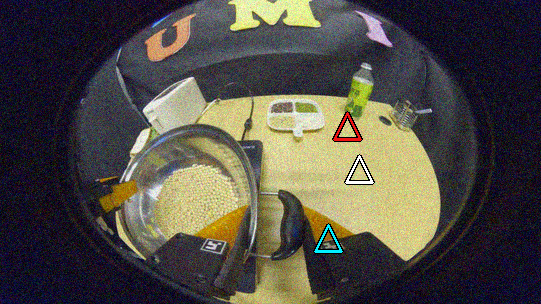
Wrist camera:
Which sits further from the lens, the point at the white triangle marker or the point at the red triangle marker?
point at the red triangle marker
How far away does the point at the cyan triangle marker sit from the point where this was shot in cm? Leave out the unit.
7.2
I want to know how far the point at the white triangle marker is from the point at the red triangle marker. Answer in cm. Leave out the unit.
16.2
